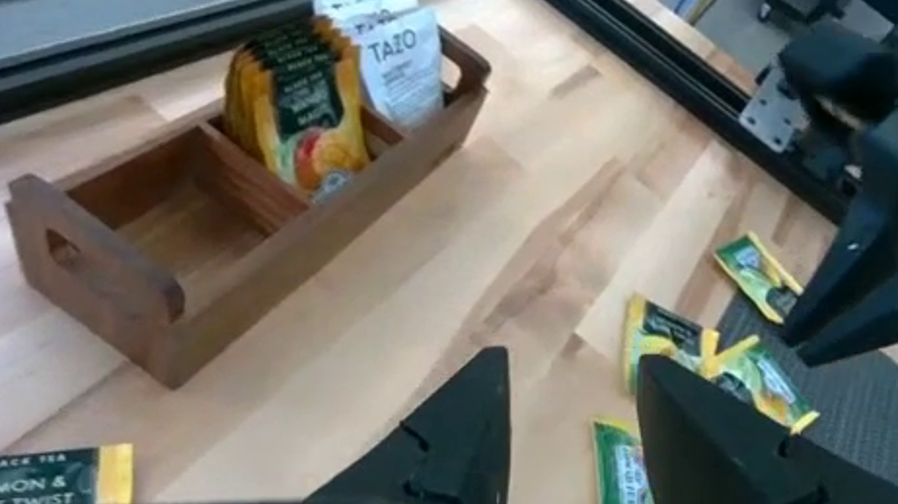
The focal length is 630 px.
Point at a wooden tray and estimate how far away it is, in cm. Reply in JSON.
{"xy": [166, 242], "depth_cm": 28.7}
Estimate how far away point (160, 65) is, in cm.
35.2
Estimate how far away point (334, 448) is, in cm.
27.0
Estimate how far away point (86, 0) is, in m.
1.558
